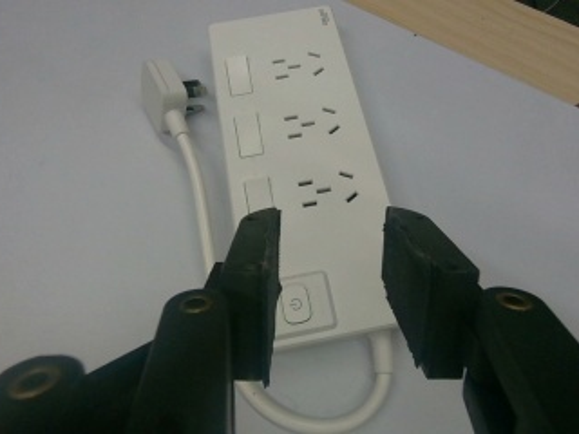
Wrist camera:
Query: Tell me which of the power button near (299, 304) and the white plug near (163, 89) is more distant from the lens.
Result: the white plug
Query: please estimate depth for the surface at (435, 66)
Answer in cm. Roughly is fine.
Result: roughly 27 cm
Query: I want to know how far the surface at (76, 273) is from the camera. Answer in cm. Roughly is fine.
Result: roughly 23 cm
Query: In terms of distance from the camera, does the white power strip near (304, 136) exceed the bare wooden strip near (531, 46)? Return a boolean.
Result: false
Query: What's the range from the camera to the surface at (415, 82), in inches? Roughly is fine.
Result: roughly 11 in
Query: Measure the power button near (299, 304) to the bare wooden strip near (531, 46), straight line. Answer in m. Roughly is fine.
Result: roughly 0.28 m
